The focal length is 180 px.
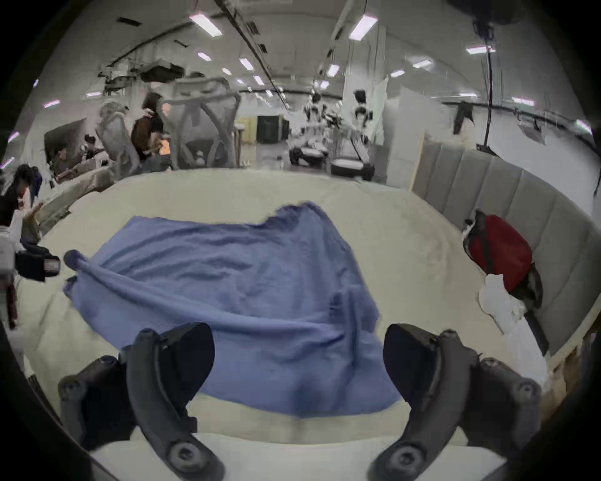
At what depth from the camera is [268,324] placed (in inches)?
7.86

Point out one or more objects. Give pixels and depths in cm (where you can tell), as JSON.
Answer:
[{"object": "red bag", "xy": [501, 251]}, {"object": "shirt", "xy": [227, 267], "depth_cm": 28.8}]

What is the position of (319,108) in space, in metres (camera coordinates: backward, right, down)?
(-2.806, 0.364, -2.546)

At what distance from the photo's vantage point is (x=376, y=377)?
0.513 ft

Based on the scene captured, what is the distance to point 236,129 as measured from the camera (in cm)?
109.3

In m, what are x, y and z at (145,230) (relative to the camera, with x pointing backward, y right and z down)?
(-0.341, -0.395, -0.025)

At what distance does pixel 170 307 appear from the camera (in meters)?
0.200

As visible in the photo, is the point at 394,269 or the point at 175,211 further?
the point at 175,211

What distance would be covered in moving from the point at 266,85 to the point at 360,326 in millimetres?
7556

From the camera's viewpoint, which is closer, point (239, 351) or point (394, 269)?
point (239, 351)

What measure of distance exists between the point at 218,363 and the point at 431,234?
2.101ft

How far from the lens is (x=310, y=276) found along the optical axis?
11.57 inches

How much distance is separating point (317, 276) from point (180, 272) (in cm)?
23.5

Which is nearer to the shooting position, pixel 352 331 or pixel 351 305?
pixel 352 331

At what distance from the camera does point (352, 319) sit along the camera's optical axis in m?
0.211

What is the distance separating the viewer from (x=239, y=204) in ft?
1.664

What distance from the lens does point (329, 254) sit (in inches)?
13.28

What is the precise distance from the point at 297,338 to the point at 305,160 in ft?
11.712
